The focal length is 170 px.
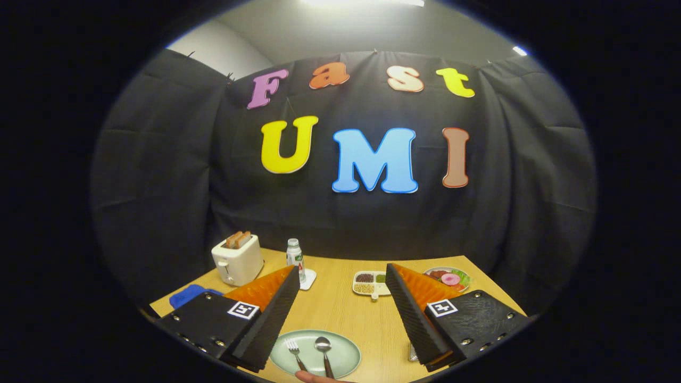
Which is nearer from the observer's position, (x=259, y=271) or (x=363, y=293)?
(x=363, y=293)

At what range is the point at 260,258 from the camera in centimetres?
62.2

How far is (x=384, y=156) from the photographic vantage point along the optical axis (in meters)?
0.619

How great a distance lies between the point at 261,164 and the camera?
71.4cm

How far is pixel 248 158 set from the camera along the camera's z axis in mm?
718

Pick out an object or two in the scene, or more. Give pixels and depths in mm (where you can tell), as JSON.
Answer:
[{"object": "toaster", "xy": [238, 259], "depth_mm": 460}, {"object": "plate", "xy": [345, 362]}, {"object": "holder", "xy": [413, 352]}, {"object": "wooden table", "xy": [340, 308], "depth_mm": 423}, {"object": "bottle", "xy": [294, 255], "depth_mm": 534}]

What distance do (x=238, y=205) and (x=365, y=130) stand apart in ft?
2.435

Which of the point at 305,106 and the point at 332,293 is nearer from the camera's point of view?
the point at 332,293

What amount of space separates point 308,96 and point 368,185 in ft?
1.645

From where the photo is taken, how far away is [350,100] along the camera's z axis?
0.587 m

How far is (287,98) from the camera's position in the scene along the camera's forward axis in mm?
619

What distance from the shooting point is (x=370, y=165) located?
63.5cm

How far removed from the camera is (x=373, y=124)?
59.8 centimetres

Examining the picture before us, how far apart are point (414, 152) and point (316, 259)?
662 millimetres

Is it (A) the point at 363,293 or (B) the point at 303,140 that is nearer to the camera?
(A) the point at 363,293

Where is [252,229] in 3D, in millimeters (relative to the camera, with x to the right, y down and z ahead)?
(-486, 186, 809)

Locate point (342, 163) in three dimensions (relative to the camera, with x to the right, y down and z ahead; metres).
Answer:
(-0.010, -0.152, 0.649)

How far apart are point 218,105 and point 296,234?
95.7 centimetres
